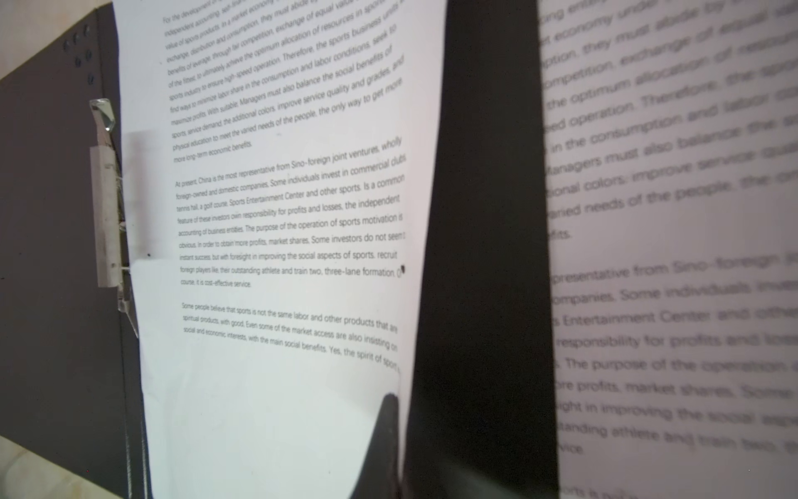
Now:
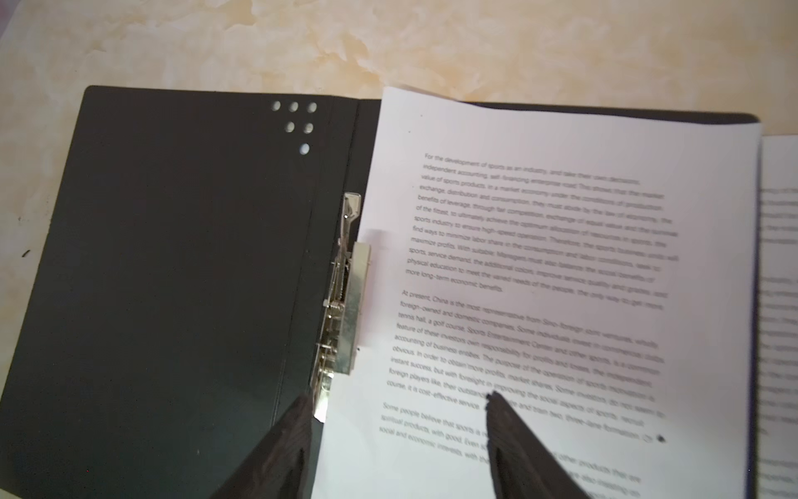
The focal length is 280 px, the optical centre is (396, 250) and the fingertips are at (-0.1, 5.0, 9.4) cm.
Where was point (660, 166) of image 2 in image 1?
out of view
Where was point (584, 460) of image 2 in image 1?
[348, 317]
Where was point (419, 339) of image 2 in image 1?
[197, 229]
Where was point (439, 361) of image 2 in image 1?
[215, 246]
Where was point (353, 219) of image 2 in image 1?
[112, 128]
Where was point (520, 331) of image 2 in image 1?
[273, 185]
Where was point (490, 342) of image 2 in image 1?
[250, 209]
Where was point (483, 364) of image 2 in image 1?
[247, 236]
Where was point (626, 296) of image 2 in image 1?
[367, 91]
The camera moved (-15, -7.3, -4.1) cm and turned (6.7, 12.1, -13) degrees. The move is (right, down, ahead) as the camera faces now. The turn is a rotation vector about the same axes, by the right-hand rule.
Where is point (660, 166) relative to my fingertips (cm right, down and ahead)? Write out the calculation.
Match in image 1: out of view, so can't triangulate
Depth ~ 16.1 cm
Right of the camera ~ 15.3 cm
Down from the camera ~ -4.5 cm
Offset = (right, down, depth) - fingertips = (15.3, -4.5, 16.1) - (-0.1, 5.0, 9.4) = (15.4, -9.5, 6.7) cm
Between the fingers? no
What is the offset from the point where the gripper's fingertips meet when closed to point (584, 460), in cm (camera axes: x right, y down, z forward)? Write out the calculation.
Match in image 1: (348, 317)
Lens distortion: small
With the camera's turn undone = (348, 317) rotated by (-6.7, -12.1, 13) degrees = (262, 337)
Parallax in x = 262 - 584 = -322 px
Pixels from centre = 262 - 396 = -134 px
Depth = (focal length * move right - pixels from centre * move ahead) / parallax = (280 * (-15) - (-134) * (-4.1)) / (-322) = (-4200 - 549.4) / (-322) = -4749.4 / (-322) = 14.7 cm
Right of the camera ~ 9.9 cm
Down from the camera ~ 10.3 cm
Offset = (right, down, depth) - fingertips = (9.9, 10.3, 14.7) - (-0.1, 5.0, 9.4) = (10.0, 5.3, 5.3) cm
Between the fingers? no
